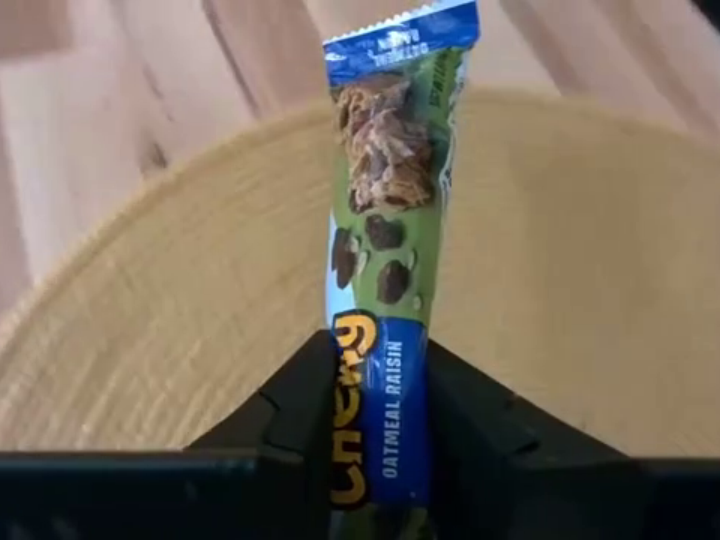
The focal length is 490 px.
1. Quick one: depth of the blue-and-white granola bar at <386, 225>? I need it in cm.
8.8 centimetres
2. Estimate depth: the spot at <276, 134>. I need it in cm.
17.8 centimetres
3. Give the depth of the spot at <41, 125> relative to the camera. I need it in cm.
16.9 centimetres
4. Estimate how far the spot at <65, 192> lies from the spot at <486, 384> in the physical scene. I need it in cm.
15.2 centimetres
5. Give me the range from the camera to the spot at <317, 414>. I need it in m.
0.068 metres
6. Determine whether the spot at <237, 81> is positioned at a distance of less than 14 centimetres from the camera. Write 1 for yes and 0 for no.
0
